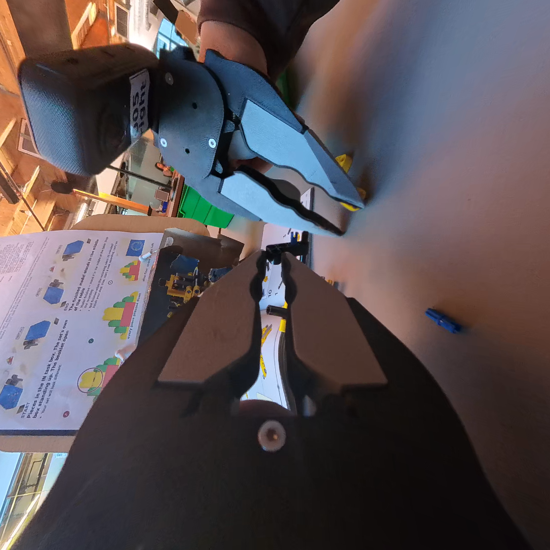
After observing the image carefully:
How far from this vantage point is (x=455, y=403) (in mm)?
101

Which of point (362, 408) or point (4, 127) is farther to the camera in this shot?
point (4, 127)

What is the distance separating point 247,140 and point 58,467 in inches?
246.78

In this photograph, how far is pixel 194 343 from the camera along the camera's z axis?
0.07 metres

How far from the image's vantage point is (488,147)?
0.365 feet

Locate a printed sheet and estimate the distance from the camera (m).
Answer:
[74,312], 0.332 m

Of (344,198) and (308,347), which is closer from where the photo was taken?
(308,347)

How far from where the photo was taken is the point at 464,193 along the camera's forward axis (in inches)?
4.57

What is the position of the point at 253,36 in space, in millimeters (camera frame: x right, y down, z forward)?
(-16, -179, 173)

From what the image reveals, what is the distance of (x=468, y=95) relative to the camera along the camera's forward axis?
12.5cm

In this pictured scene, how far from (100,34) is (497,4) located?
761.3cm

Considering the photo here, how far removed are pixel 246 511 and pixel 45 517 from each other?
3.7 centimetres

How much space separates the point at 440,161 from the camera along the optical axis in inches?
5.13

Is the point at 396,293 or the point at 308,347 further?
the point at 396,293

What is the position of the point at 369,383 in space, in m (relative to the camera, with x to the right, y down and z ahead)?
(0.026, 0.030, 0.064)

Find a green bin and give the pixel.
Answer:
(205, 208)

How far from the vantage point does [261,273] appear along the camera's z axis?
0.12 m

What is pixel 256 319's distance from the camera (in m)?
0.09
